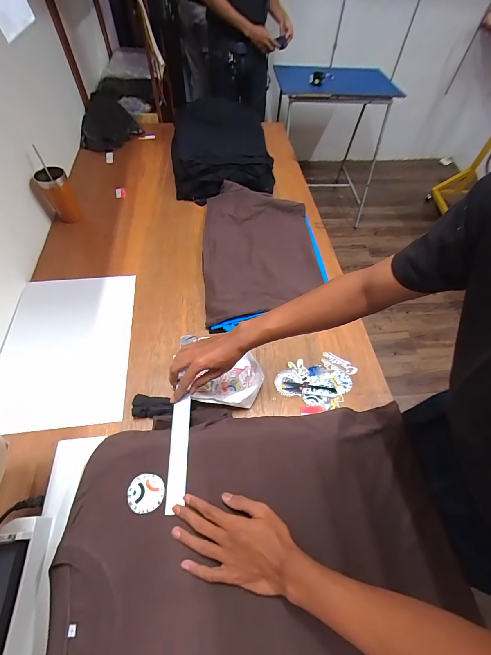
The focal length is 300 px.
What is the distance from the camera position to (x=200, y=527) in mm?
437

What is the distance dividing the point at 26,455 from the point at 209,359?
0.421 m

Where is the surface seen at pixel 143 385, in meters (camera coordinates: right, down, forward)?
(-0.231, 0.132, 0.676)

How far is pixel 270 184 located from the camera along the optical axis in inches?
45.58

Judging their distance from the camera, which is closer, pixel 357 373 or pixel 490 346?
pixel 490 346

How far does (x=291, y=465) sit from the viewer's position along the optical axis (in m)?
0.513

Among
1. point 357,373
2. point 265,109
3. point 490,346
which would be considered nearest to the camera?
point 490,346

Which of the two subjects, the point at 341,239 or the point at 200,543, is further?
the point at 341,239

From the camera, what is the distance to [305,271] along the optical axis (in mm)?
877

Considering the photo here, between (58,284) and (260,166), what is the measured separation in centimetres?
77.1

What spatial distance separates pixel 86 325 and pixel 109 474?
538mm

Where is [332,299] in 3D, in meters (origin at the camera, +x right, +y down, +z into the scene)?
(0.142, -0.046, 0.488)

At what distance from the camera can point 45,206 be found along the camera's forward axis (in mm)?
898

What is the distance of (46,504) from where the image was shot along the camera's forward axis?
489mm

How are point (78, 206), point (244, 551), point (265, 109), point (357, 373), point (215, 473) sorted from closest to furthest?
point (244, 551)
point (215, 473)
point (357, 373)
point (78, 206)
point (265, 109)

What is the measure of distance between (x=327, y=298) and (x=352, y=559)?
1.328 ft

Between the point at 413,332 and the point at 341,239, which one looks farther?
the point at 341,239

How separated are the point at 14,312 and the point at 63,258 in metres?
0.244

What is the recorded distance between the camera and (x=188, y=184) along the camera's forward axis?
3.301 ft

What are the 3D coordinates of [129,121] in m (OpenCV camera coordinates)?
(-0.492, -0.871, 1.257)

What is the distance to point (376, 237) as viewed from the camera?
2234mm

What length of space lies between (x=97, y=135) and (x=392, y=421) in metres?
1.394

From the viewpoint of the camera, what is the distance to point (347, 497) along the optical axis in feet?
1.666
